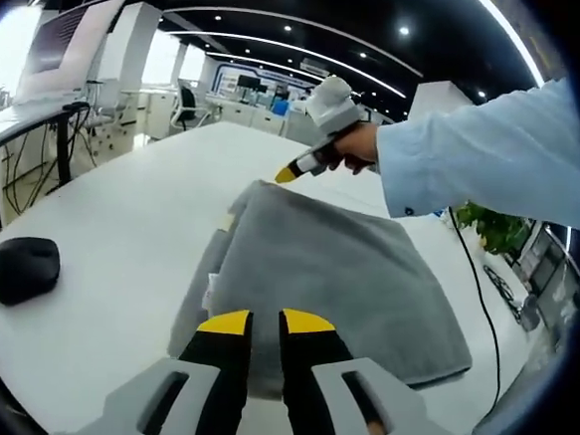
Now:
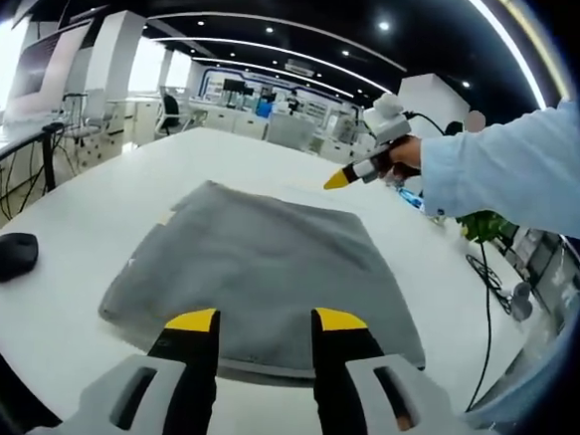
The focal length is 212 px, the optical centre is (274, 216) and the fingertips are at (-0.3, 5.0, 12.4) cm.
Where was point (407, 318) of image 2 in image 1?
[454, 325]
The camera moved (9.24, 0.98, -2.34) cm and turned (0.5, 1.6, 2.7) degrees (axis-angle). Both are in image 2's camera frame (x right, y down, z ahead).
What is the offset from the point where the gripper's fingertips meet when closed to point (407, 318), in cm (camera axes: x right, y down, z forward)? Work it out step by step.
Match in image 1: (454, 325)
Lens distortion: too large to triangulate
Depth ~ 23.6 cm
Right of the camera ~ 19.4 cm
Down from the camera ~ 14.7 cm
Offset = (right, down, depth) - fingertips = (19.4, 14.7, 23.6) - (-0.3, 5.0, 12.4) = (19.7, 9.7, 11.2) cm
If I closed now, would that point be between the fingertips? no
